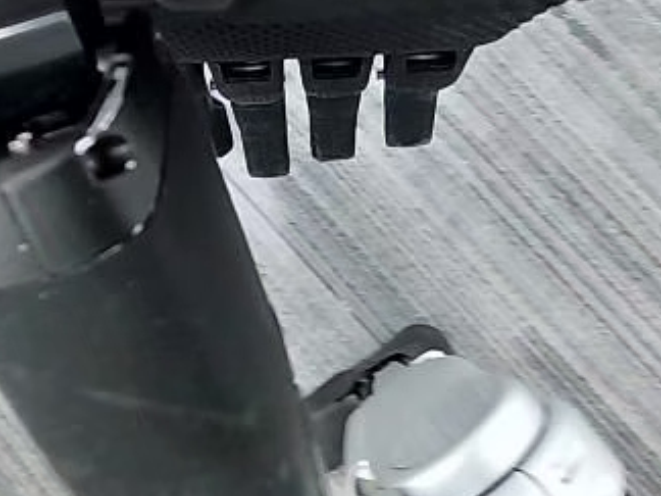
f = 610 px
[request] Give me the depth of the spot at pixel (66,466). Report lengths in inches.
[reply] 2.7 inches
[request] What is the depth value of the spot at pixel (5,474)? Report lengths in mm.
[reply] 571 millimetres
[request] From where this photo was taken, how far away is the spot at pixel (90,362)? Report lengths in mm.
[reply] 58 millimetres
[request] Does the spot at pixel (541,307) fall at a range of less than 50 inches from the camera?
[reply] yes
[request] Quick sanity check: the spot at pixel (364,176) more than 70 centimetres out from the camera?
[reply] no
